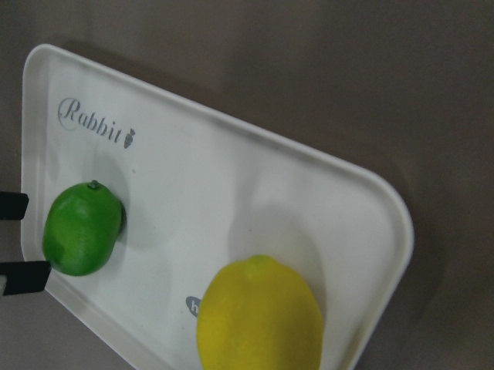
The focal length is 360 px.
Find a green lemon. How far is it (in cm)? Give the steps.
Position in the image: (82, 225)
Edge pixels: (64, 273), (99, 182)
Span in pixels = √((99 − 64)² + (273 − 182)²) = 97 px
Physical span ≈ 7.0 cm
Depth = focal length × physical span ÷ span in pixels = 360 × 7.0 ÷ 97 = 26.0 cm
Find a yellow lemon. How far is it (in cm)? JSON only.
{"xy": [259, 319], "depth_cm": 16.0}
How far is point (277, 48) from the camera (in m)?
0.19
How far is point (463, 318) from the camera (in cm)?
16.9
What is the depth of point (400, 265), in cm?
16.7
